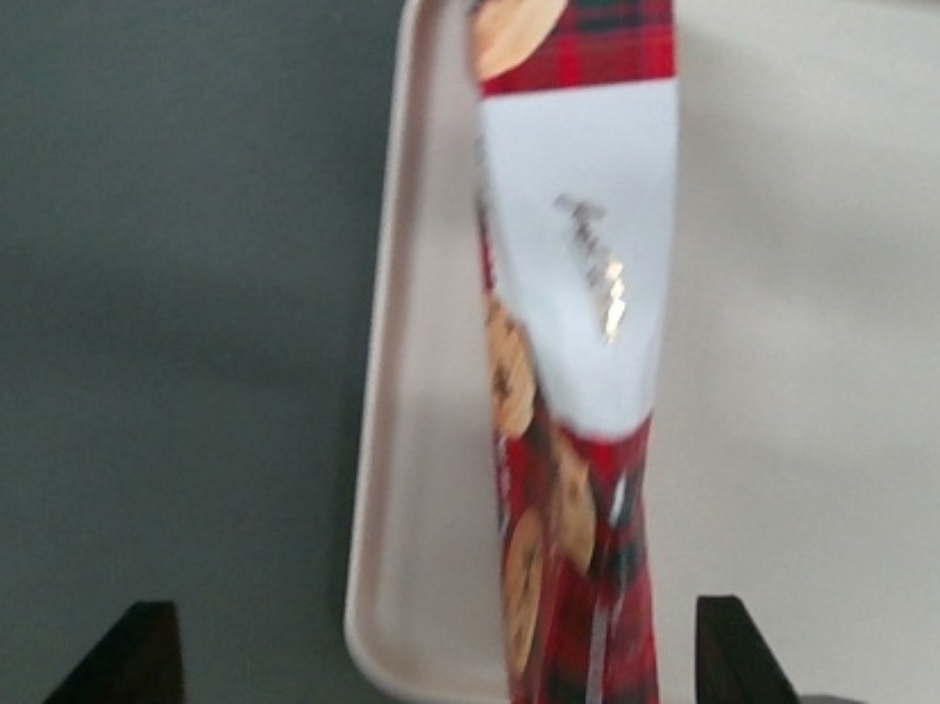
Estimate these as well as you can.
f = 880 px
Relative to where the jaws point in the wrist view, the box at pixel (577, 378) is 33 mm up.
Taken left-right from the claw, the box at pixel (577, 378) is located 31 mm to the right.
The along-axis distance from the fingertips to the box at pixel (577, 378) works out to 40 mm.
